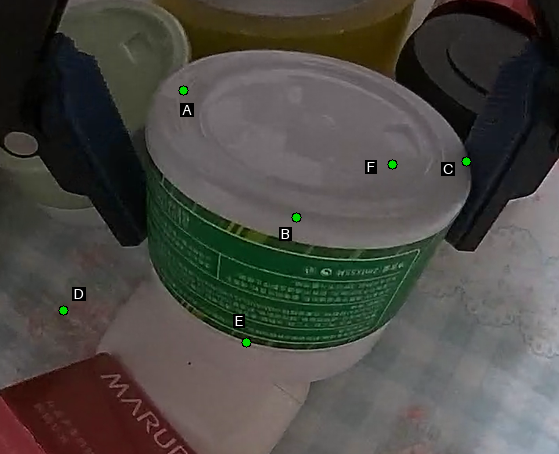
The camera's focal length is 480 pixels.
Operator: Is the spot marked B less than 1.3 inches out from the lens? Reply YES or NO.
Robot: NO.
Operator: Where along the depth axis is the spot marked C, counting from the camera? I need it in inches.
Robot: The spot marked C lies at roughly 3.8 inches from the camera.
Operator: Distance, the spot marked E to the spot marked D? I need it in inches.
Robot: The 3D distance between the spot marked E and the spot marked D comes to 2.8 inches.
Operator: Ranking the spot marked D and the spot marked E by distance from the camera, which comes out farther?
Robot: Between the spot marked D and the spot marked E, the more distant from the lens is the spot marked D.
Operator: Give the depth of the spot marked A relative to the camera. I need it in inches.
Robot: The camera's distance to the spot marked A comes out to 4.0 inches.
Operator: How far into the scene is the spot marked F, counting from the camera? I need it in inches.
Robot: The spot marked F appears at a camera distance of 3.6 inches.
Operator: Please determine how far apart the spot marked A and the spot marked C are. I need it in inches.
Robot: Straight-line distance, the spot marked A to the spot marked C: 2.4 inches.
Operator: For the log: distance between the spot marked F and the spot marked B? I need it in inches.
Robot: The estimated distance from the spot marked B to the spot marked F is 1.0 inches.
